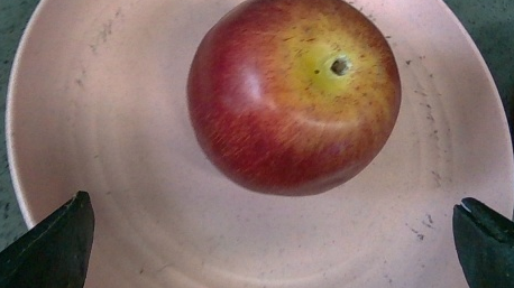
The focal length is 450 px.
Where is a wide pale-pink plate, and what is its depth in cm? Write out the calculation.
Pixel: (118, 133)
Edge pixels: (7, 141), (510, 141)
Span in the image = 510 - 7 = 503 px
True span ≈ 21.5 cm
Depth = focal length × true span / span in the image = 450 × 21.5 / 503 = 19.2 cm
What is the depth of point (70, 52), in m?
0.191
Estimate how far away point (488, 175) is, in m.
0.205
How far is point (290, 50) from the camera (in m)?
0.146
